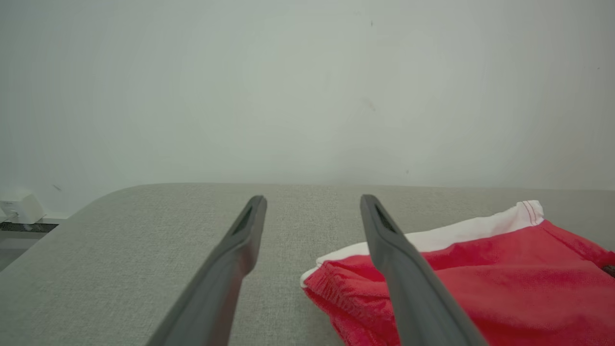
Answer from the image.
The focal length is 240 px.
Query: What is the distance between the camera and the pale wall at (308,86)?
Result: ~54.5 centimetres
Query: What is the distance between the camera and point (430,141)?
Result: ~61.2 centimetres
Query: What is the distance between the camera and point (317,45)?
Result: ~50.4 centimetres
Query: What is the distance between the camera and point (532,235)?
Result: ~27.0 centimetres
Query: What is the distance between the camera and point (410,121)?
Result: ~58.7 centimetres
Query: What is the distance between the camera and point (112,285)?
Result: ~20.9 centimetres
